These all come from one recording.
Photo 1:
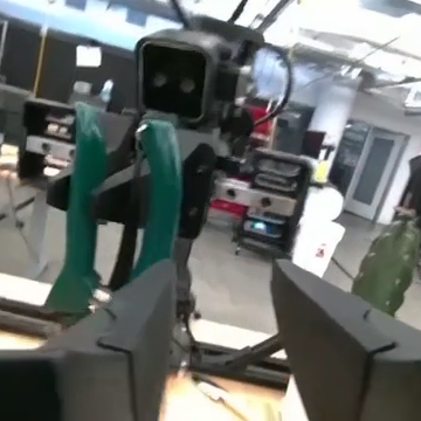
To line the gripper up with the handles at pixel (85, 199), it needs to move 5 cm to the left.
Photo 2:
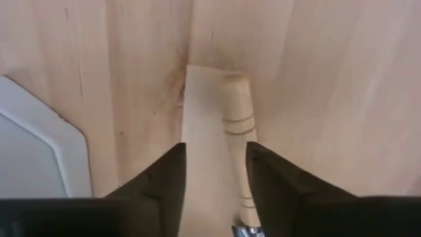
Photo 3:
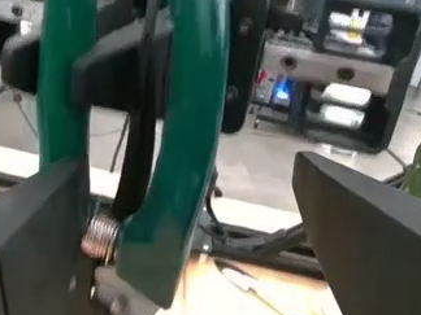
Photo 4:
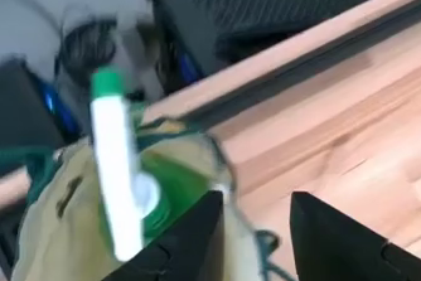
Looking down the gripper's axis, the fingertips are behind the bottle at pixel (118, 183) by 8 cm.
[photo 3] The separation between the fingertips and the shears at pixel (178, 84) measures 3 cm.
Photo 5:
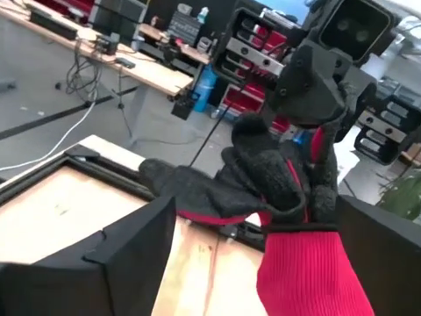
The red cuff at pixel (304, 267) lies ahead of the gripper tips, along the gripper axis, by 3 cm.
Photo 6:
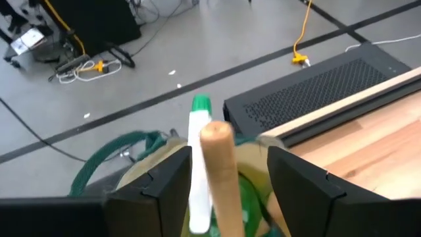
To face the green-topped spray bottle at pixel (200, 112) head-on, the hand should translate 2 cm to the left and 1 cm up.
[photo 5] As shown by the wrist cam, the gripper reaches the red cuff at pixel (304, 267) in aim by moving down.
